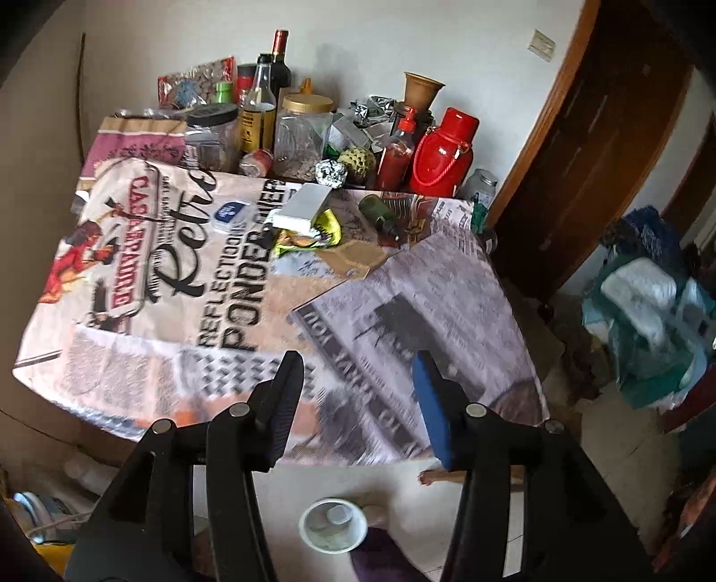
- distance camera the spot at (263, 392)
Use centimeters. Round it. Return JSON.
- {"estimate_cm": 9}
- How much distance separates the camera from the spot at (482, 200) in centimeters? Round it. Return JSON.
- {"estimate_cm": 80}
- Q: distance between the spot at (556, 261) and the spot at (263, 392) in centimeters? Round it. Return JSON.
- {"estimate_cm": 181}
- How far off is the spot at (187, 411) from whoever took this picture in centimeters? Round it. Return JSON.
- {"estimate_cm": 21}
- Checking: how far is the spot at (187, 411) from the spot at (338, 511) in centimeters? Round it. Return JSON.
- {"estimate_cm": 77}
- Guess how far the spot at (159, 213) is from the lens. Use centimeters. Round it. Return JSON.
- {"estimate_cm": 35}
